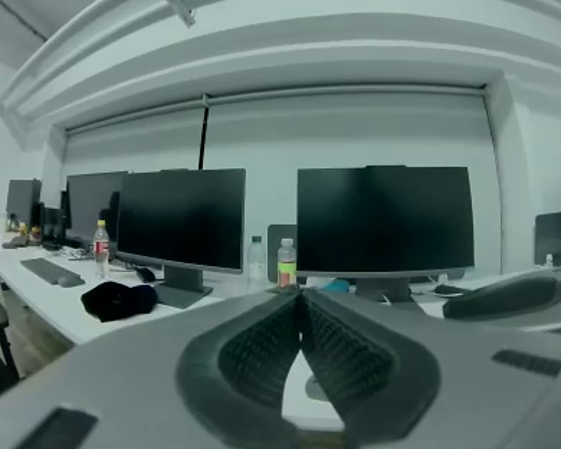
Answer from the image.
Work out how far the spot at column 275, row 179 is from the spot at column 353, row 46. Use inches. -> Approximately 31.0in.
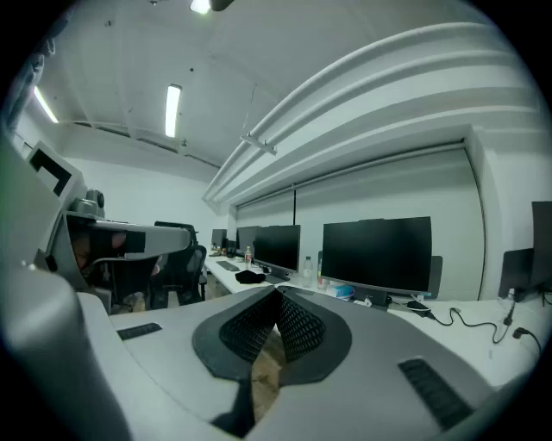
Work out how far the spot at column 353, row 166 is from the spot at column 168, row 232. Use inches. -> Approximately 51.8in.
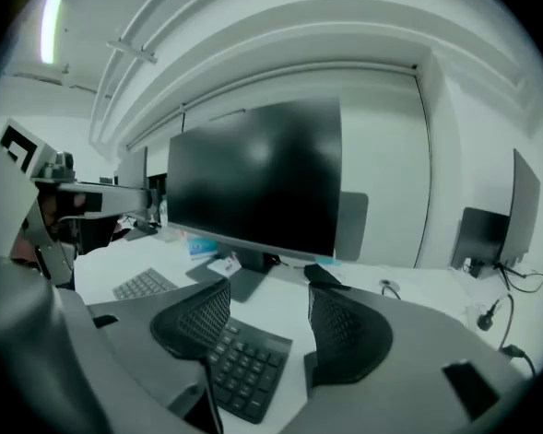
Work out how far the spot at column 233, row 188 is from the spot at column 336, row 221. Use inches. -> Approximately 8.9in.
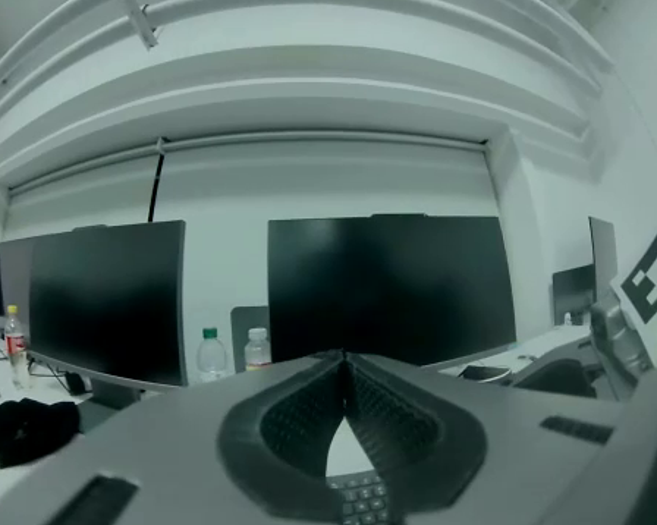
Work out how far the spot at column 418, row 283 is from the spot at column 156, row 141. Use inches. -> Approximately 50.4in.
